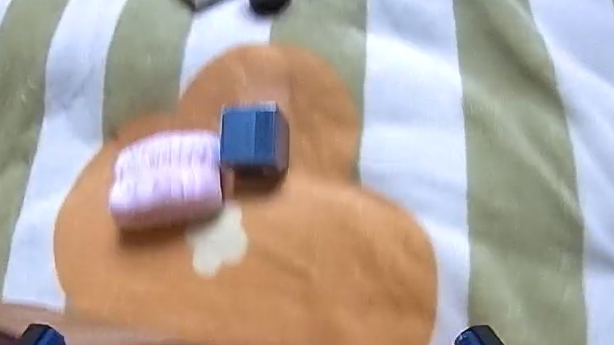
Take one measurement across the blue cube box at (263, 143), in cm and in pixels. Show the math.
Actual span ≈ 4.4 cm
Endpoints: (220, 143), (288, 143)
Span in the image = 288 − 220 = 68 px
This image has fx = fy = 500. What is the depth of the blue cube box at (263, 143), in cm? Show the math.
Distance = focal length × actual span / span in the image = 500 × 4.4 / 68 = 32.4 cm
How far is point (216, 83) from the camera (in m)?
0.357
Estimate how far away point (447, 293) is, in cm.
25.9
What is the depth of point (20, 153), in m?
0.410
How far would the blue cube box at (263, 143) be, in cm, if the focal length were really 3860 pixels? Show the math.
Distance = focal length × actual span / span in the image = 3860 × 4.4 / 68 = 249.8 cm
